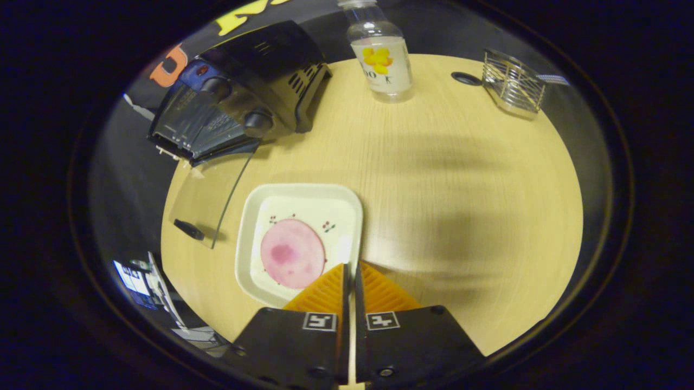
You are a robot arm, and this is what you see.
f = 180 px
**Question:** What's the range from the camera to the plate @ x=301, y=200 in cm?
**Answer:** 18.1 centimeters

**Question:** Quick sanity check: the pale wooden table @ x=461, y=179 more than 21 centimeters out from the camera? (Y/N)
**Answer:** N

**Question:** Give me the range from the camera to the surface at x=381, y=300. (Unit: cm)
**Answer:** 8.7 centimeters

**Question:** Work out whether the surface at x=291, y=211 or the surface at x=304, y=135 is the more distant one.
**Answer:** the surface at x=304, y=135

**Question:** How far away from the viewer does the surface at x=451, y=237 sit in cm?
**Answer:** 12.8 centimeters

